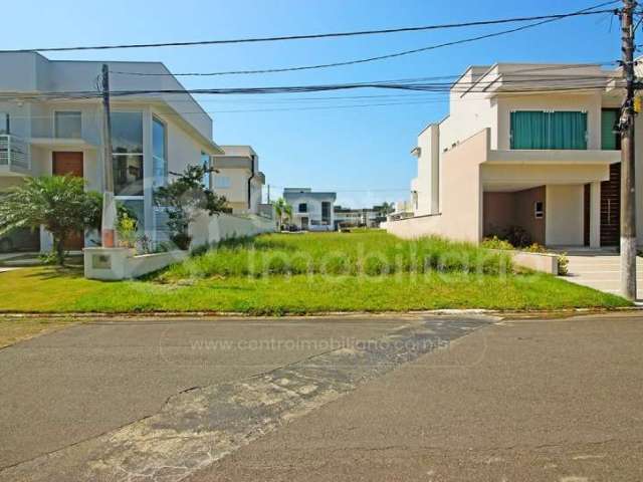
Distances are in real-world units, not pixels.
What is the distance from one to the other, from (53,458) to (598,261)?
15668 millimetres

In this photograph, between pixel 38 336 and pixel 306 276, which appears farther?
pixel 306 276

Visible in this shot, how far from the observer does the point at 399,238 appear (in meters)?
23.4

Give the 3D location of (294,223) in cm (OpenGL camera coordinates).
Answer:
(-497, 328, -7525)

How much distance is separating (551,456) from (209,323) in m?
5.83

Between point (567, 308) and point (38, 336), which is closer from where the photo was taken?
point (38, 336)

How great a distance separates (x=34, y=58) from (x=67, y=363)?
1594cm

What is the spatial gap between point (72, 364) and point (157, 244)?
389 inches

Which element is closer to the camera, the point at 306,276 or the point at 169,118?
the point at 306,276

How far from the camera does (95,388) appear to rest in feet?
14.0

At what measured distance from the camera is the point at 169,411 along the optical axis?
12.3 ft

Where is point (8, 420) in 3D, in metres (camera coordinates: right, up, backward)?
(-2.75, -1.58, -3.54)

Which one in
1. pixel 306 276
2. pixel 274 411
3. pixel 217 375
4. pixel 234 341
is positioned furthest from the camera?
pixel 306 276

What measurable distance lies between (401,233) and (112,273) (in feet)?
67.3

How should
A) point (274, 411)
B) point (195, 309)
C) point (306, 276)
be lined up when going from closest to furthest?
1. point (274, 411)
2. point (195, 309)
3. point (306, 276)

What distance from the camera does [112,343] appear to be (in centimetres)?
602

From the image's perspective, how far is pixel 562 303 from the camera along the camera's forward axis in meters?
8.77

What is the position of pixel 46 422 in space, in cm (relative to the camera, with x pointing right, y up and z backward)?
(-238, -157, -350)

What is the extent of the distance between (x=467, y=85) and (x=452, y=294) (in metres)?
14.3

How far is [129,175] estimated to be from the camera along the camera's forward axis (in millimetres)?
16562

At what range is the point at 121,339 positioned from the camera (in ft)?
20.5

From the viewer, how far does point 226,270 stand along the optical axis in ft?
38.0

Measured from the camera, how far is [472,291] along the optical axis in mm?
9664
